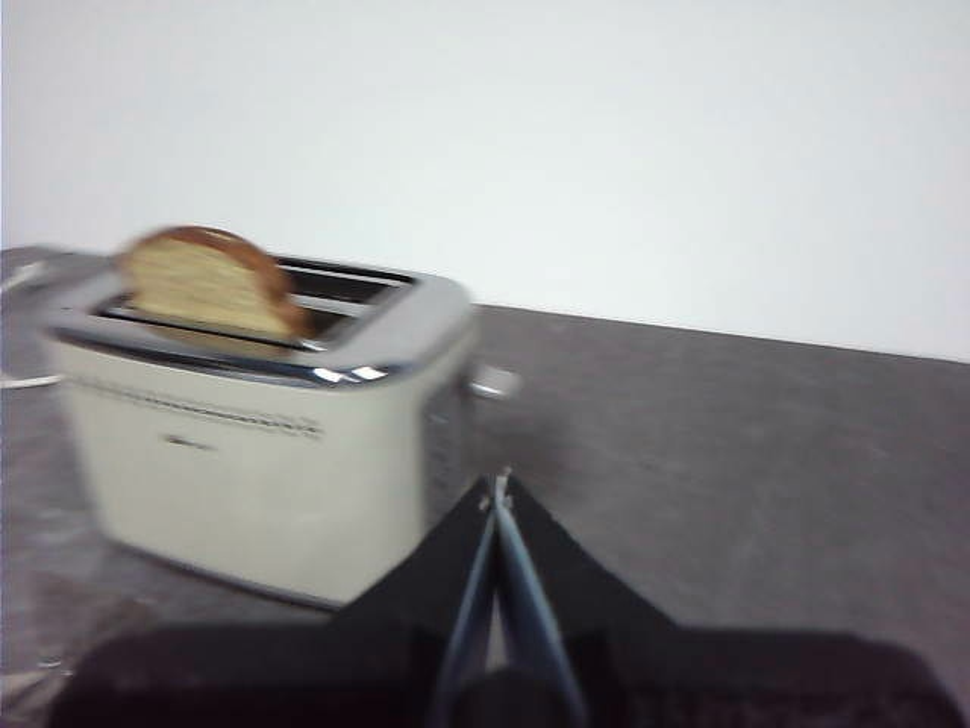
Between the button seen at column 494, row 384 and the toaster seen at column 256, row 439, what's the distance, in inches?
5.7 inches
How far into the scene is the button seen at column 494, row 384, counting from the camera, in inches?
17.0 inches
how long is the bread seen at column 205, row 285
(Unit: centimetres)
10.4 centimetres
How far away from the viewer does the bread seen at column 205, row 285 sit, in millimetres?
382 millimetres
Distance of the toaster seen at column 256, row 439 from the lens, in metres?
0.375 metres
